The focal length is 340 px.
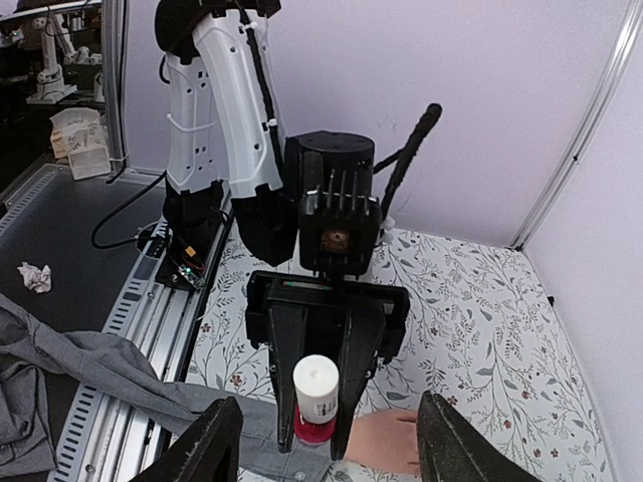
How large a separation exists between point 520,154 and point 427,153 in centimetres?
22.8

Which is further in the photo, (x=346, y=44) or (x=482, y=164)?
(x=482, y=164)

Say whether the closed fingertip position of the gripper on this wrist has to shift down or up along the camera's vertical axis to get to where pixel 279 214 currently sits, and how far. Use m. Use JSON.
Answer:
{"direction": "up", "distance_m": 0.074}

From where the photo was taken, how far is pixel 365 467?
354mm

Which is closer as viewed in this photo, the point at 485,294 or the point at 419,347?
the point at 419,347

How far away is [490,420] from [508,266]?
404 mm

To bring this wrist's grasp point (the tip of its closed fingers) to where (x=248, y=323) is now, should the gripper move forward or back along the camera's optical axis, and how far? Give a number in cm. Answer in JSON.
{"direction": "forward", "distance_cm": 11.9}

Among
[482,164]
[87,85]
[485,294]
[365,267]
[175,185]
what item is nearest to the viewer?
[365,267]

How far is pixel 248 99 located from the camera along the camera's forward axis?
11.33 inches

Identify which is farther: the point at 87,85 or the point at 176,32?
the point at 87,85

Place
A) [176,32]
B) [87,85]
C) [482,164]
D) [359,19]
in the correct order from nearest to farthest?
[176,32], [359,19], [482,164], [87,85]

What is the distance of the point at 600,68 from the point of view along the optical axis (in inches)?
20.19

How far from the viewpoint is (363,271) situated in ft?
0.572

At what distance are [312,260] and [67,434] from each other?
0.400 metres

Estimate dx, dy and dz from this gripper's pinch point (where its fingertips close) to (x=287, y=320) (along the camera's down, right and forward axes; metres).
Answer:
(-0.008, -0.020, 0.087)

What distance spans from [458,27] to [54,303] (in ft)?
2.733

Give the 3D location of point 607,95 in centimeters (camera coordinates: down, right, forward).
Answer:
(-31.6, 62.8, 52.7)

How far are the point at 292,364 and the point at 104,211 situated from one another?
60.7 centimetres

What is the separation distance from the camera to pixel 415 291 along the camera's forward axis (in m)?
0.603

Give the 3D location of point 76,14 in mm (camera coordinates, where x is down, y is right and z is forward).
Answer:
(-562, -616, 573)

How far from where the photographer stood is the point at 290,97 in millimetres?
623

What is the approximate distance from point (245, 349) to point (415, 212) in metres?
0.518

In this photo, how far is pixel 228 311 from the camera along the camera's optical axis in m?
0.492

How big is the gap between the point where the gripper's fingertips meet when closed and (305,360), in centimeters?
1.9

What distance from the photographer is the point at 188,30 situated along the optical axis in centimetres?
28.0

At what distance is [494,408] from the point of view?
0.443 m

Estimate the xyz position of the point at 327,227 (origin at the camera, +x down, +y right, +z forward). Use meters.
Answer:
(-0.005, 0.002, 0.149)
